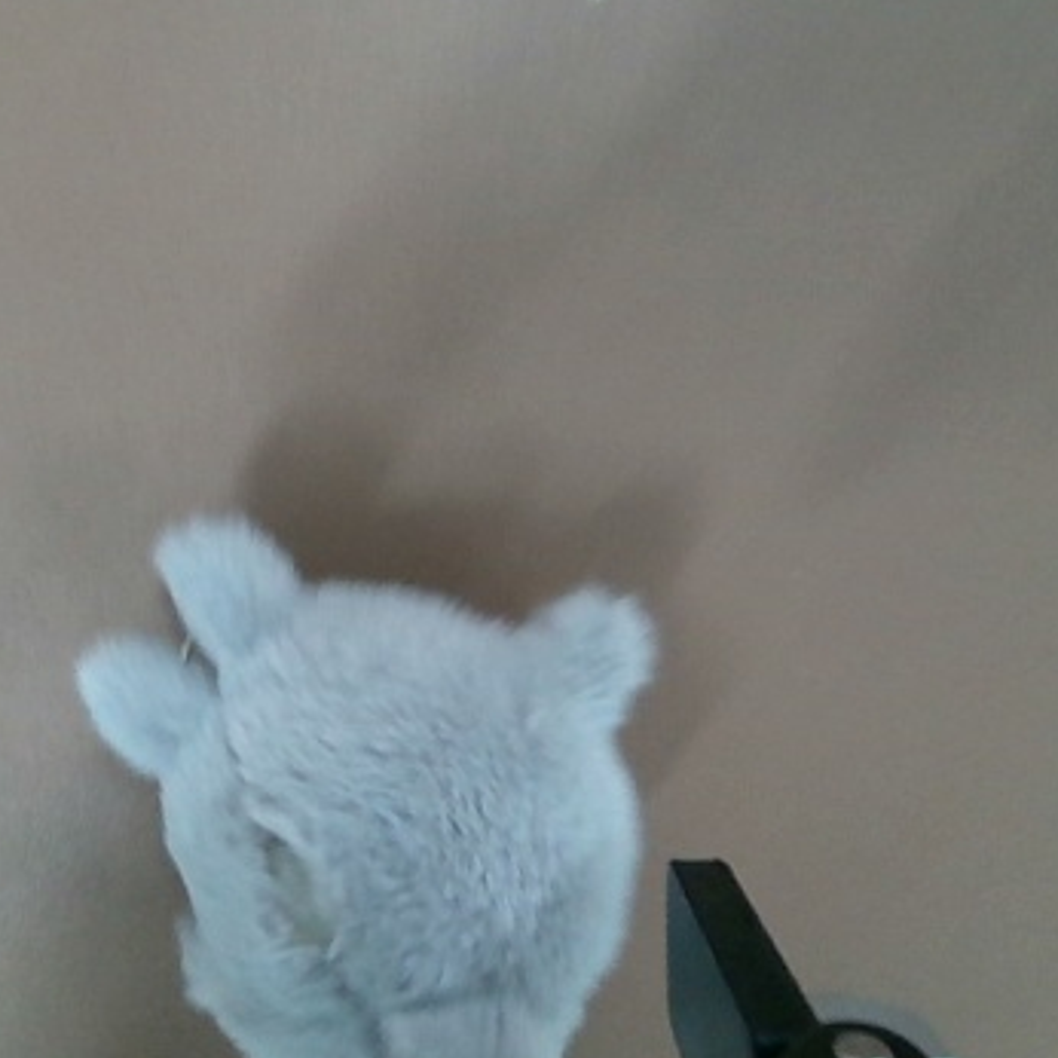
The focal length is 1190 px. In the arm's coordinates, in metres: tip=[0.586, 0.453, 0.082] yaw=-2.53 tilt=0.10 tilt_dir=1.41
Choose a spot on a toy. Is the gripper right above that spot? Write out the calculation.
Toy: pixel (399, 851)
Spot straight below the gripper: (320, 883)
Gap right in the picture ≈ 0.011 m
Gap up in the picture ≈ 0.006 m
Picture right, in the arm's axes = (cos(yaw), sin(yaw)) = (cos(-2.53), sin(-2.53)) = (-0.819, -0.574)
Picture up, in the arm's axes = (-sin(yaw), cos(yaw)) = (0.574, -0.819)
Move = gap right × picture right + gap up × picture up = 0.011 × (-0.819, -0.574) + 0.006 × (0.574, -0.819) = (-0.006, -0.011) m
New position = tip + move = (0.586, 0.453) + (-0.006, -0.011) = (0.580, 0.442) m
Distance to move = √((-0.006)² + (-0.011)²) = 0.013 m
Lined up (within 0.02 m)? 0.013 < 0.02, so yes
